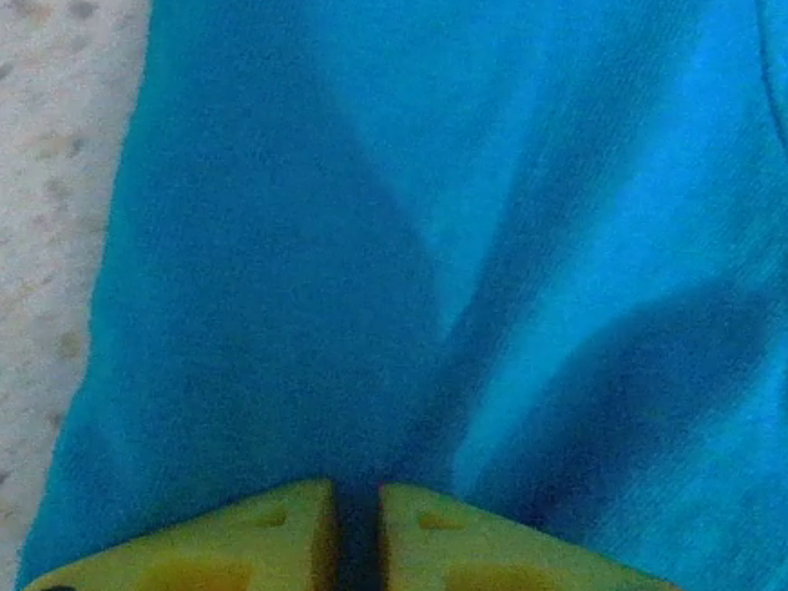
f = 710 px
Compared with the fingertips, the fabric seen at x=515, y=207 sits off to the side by two centimetres to the right.
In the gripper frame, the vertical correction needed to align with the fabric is four centimetres up.
